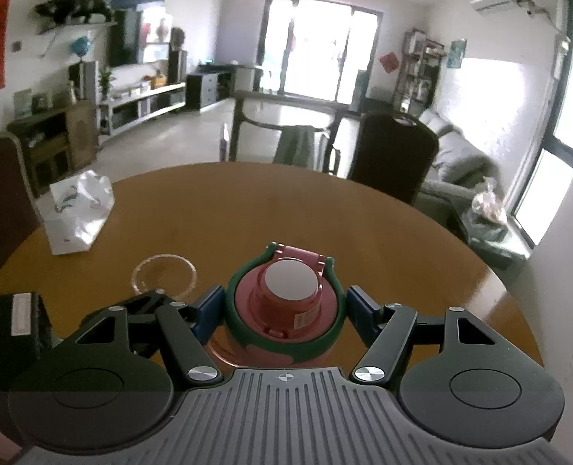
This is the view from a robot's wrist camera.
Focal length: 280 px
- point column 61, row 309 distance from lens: 28.9 centimeters.
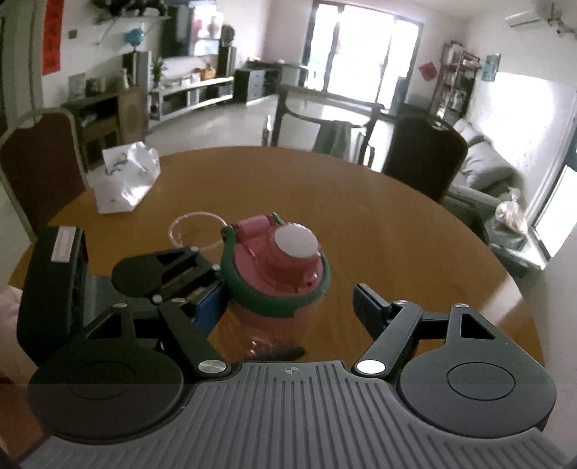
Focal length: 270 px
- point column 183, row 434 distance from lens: 3.9 centimeters.
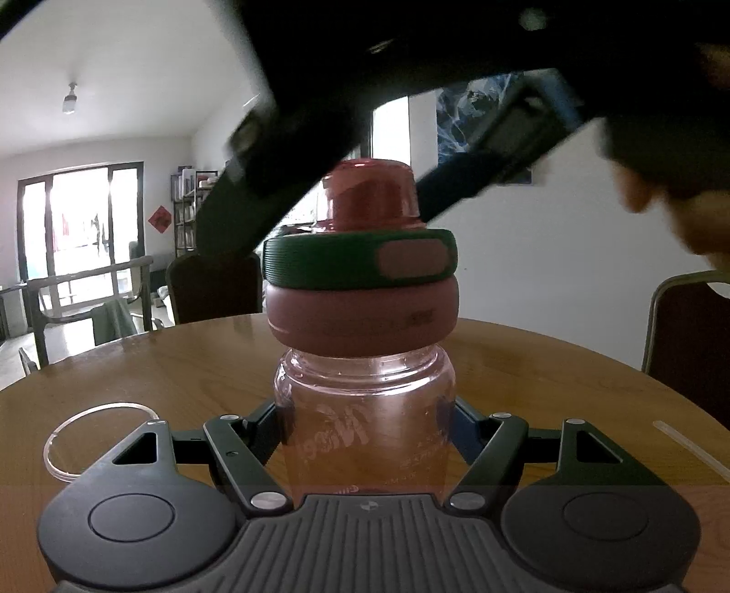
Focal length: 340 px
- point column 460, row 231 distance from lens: 178.6 centimeters.
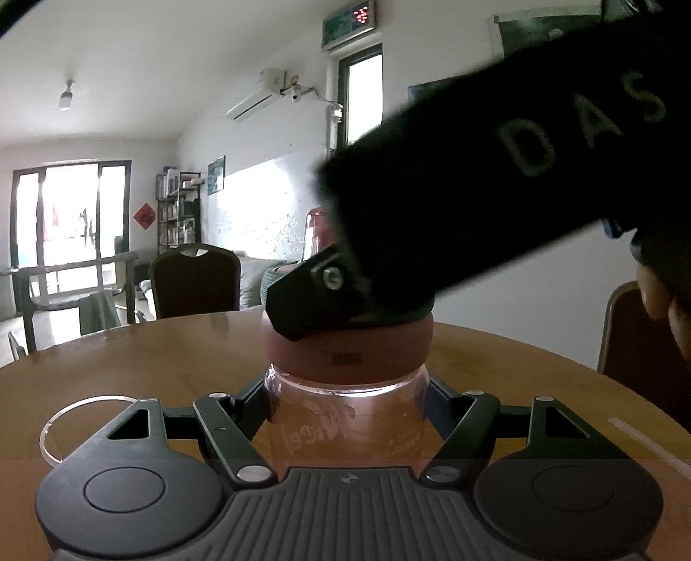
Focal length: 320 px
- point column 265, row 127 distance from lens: 250.8 centimeters.
